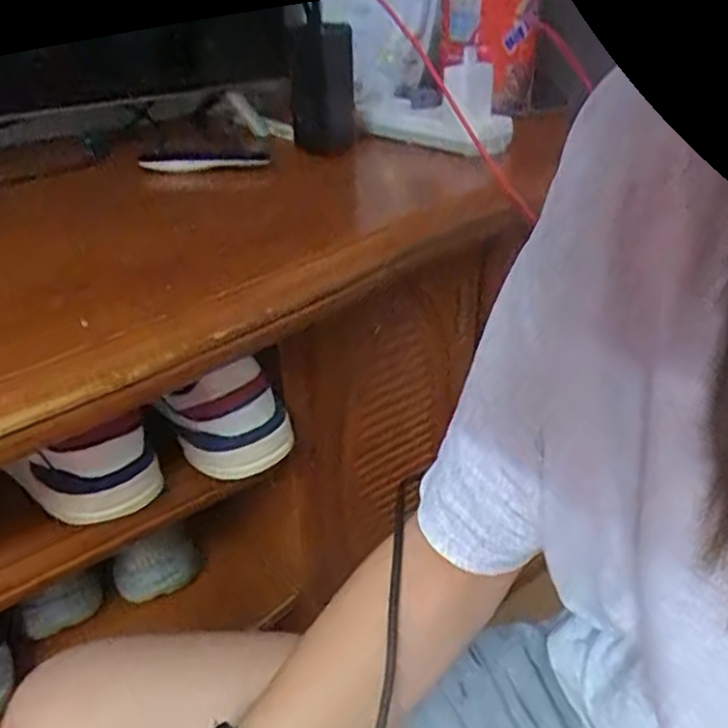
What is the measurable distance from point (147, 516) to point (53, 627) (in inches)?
7.74

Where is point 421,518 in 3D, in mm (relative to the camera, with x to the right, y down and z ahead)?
(31, 83, 379)

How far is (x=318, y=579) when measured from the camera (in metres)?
0.762

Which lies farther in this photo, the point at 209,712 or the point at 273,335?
the point at 273,335

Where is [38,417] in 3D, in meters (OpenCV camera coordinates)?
(-0.175, 0.029, 0.380)

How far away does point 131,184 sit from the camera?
862 mm

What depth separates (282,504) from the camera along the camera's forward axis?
70.9 cm

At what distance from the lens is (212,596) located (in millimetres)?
728

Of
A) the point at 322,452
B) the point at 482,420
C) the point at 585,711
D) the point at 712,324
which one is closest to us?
the point at 712,324

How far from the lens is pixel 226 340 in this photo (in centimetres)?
45.4

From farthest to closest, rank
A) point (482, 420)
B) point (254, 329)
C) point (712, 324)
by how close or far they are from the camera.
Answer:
point (254, 329) > point (482, 420) > point (712, 324)

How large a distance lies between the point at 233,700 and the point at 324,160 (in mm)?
536

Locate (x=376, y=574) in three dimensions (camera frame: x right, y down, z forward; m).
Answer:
(0.007, 0.117, 0.392)

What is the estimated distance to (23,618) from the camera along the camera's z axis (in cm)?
65.9

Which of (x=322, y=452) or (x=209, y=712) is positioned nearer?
(x=209, y=712)

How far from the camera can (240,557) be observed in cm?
72.0

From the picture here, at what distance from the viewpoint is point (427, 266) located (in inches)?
26.96

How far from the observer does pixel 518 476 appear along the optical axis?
0.329 metres

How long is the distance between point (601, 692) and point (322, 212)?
53.1 cm

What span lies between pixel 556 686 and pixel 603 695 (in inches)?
1.25

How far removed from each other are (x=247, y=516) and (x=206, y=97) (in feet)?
1.987

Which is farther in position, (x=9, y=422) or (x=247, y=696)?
(x=247, y=696)

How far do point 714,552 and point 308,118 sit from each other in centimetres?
63.0
